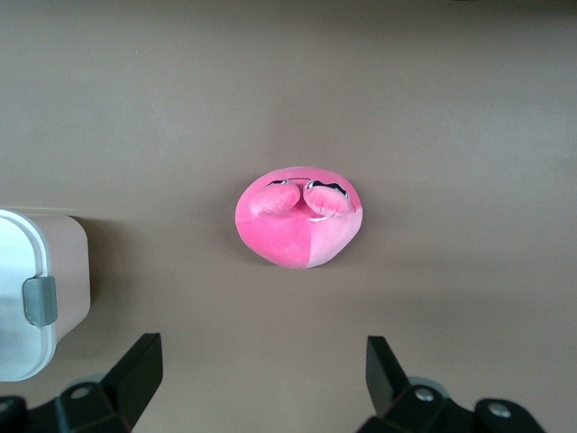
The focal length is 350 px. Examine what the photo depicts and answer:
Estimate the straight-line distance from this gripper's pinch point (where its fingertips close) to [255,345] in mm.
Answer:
483

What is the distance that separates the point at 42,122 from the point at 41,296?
301 mm

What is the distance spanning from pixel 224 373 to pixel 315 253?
324mm

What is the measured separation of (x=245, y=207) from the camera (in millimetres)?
476

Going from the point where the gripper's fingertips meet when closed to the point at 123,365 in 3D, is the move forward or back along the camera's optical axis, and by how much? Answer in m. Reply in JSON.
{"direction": "back", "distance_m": 0.031}

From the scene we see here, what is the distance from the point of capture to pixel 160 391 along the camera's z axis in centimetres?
63.0

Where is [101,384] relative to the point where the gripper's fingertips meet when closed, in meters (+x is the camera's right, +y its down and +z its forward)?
(-0.055, -0.002, -0.043)

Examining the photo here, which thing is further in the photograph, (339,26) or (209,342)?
(209,342)

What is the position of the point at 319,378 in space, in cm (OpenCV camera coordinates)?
(5.1, 28.6, 61.9)

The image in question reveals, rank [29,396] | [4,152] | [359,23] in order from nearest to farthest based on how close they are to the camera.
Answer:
[359,23], [4,152], [29,396]

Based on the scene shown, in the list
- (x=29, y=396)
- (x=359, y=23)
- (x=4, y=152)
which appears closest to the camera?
(x=359, y=23)

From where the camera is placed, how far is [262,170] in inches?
22.69

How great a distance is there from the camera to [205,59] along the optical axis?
55.5cm

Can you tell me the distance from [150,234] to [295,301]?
0.273 metres

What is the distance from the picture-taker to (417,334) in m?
0.605

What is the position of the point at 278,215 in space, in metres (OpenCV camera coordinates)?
(-0.015, -0.003, 0.430)

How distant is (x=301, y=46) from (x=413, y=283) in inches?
16.98

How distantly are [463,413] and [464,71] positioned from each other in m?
0.577

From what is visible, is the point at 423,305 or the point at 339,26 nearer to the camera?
the point at 339,26

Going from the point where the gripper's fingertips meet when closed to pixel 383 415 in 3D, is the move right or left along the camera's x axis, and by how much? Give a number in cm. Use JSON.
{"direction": "right", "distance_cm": 3.5}

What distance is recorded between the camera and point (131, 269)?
60.2 cm

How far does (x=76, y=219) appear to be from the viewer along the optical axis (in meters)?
0.592

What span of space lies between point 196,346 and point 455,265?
0.471 m

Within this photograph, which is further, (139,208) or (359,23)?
(139,208)

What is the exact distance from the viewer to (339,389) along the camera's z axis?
2.037 feet

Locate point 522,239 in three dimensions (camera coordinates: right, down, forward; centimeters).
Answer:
(38.9, 3.6, 58.0)

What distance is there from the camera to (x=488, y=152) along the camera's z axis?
56.4cm
